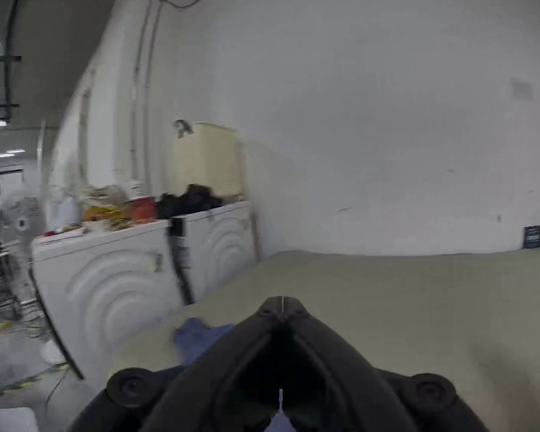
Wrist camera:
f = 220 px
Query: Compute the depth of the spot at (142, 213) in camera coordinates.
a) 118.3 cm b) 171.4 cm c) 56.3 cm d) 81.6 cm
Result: d)
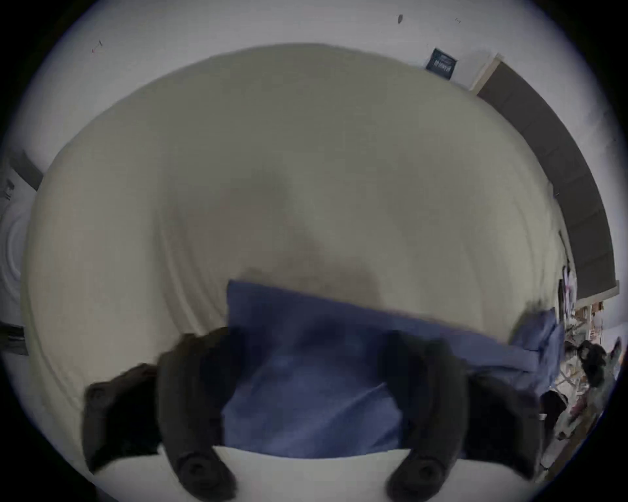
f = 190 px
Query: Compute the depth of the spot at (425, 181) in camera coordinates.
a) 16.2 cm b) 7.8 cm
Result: a)
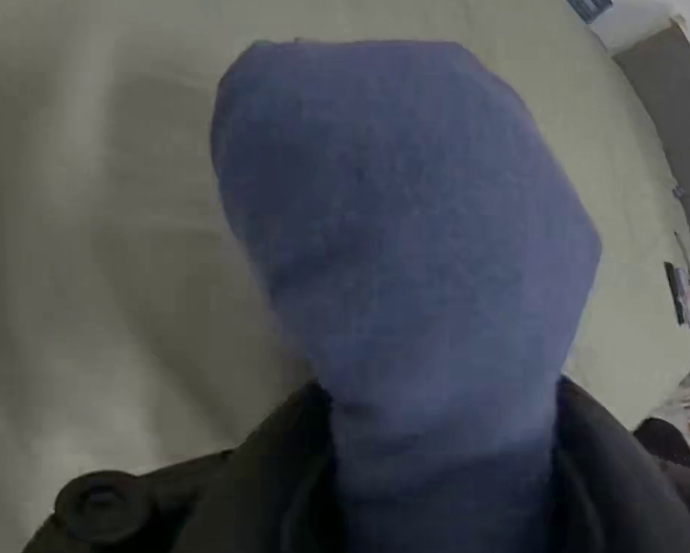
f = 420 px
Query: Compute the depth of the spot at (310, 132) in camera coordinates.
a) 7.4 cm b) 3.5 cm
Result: a)
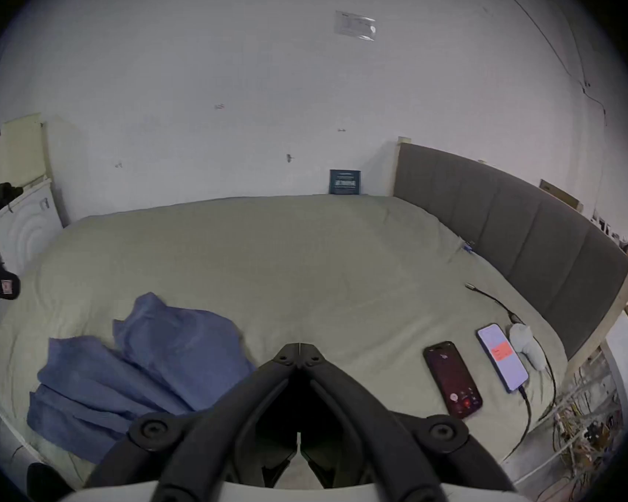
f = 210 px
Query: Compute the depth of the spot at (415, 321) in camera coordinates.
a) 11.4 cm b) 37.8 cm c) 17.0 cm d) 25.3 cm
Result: b)
